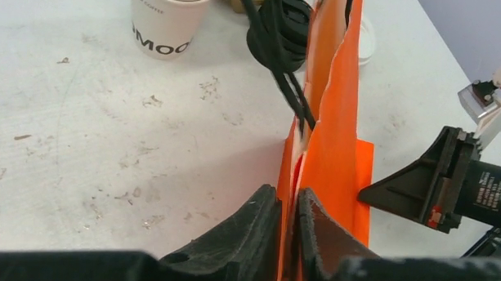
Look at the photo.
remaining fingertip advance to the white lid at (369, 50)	350mm
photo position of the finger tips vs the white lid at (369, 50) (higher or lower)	lower
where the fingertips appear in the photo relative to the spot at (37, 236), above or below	above
